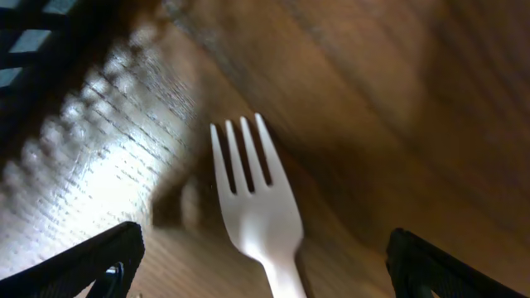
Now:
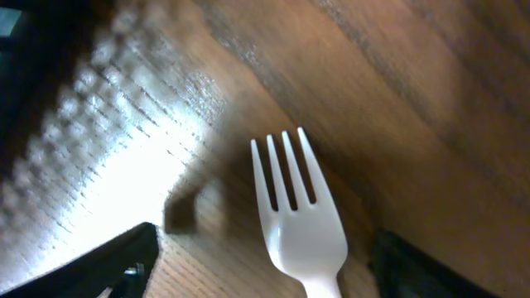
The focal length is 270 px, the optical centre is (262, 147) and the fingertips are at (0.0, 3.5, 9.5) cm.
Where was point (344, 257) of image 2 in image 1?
[299, 236]
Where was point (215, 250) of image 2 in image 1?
[193, 245]
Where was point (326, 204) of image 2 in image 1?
[281, 185]
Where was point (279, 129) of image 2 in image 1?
[238, 115]
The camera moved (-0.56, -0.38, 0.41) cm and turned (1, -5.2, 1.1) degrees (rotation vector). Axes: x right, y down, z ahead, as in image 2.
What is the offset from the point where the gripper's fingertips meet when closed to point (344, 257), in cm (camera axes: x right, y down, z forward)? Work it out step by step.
Match in image 1: (299, 236)
Lens distortion: small
Without the rotation = (299, 236) rotated by (-1, 5.2, -1.1) degrees = (326, 242)
Disparity in x = 326 - 344 = -18 px
Pixels from centre = 326 - 262 = 64 px
Depth = (focal length * move right - pixels from centre * move ahead) / disparity = (270 * (-0.56) - 64 * 0.41) / (-18) = (-151.2 - 26.24) / (-18) = -177.44 / (-18) = 9.9 cm
Right of the camera = (x - centre x) * depth / focal length = (344 - 262) * 9.9 / 270 = 3.0 cm
Down from the camera = (y - centre y) * depth / focal length = (257 - 147) * 9.9 / 270 = 4.0 cm
Offset = (right, down, depth) - fingertips = (3.0, 4.0, 9.9) - (0.0, 3.5, 9.5) = (3.0, 0.5, 0.4) cm
If I closed now, would that point be between the fingertips? maybe
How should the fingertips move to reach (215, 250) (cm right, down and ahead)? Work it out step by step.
Match in image 1: (193, 245)
Lens distortion: small
Without the rotation = (193, 245) rotated by (-1, 5.2, -1.1) degrees = (220, 250)
Disparity in x = 220 - 215 = 5 px, too small to triangulate
Depth by eye: about 10.5 cm
Right of the camera = (x - centre x) * depth / focal length = (215 - 262) * 10.5 / 270 = -1.8 cm
Down from the camera = (y - centre y) * depth / focal length = (250 - 147) * 10.5 / 270 = 4.0 cm
Offset = (right, down, depth) - fingertips = (-1.8, 4.0, 10.5) - (0.0, 3.5, 9.5) = (-1.8, 0.5, 1.0) cm
If I closed now, would that point be between the fingertips? maybe
